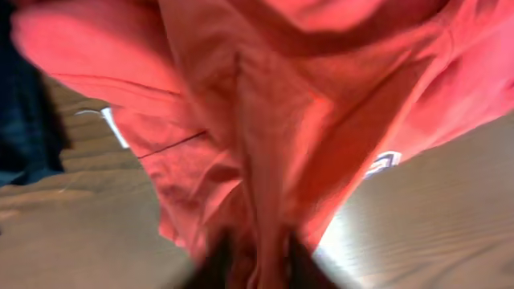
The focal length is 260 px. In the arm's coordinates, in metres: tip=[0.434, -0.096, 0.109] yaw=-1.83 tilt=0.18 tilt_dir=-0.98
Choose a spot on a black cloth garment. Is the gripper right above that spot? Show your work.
Black cloth garment: at (30, 140)
Spot straight below the gripper: (243, 153)
Offset right in the picture ≈ -0.133 m
Offset up in the picture ≈ 0.012 m
Picture right, in the arm's axes = (cos(yaw), sin(yaw)) = (cos(-1.83), sin(-1.83)) = (-0.256, -0.967)
Picture up, in the arm's axes = (-sin(yaw), cos(yaw)) = (0.967, -0.256)
Move = offset right * picture right + offset up * picture up = -0.133 * (-0.256, -0.967) + 0.012 * (0.967, -0.256) = (0.046, 0.126) m
Target = tip + move = (0.434, -0.096) + (0.046, 0.126) = (0.480, 0.030) m
Length of the move = sqrt(0.046^2 + 0.126^2) = 0.134 m
Lined up (within 0.02 m)? 0.134 >= 0.02, so no
